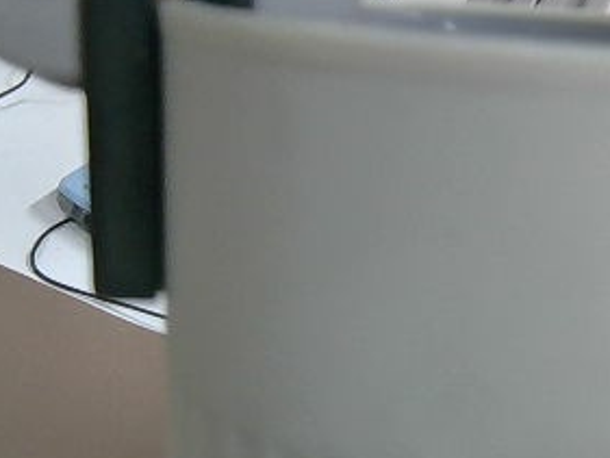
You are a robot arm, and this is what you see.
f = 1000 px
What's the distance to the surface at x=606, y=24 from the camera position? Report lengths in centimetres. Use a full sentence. Relative to the camera, the surface at x=606, y=24 sits at a depth of 17.3 centimetres.
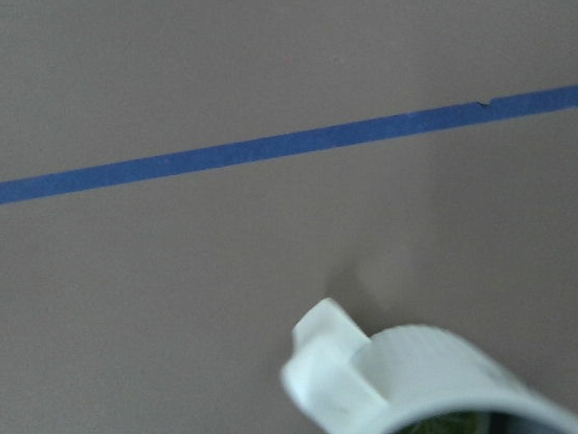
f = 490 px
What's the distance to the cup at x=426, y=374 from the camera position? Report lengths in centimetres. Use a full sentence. Relative to the camera, the cup at x=426, y=374 sits at a depth of 17.7 centimetres.
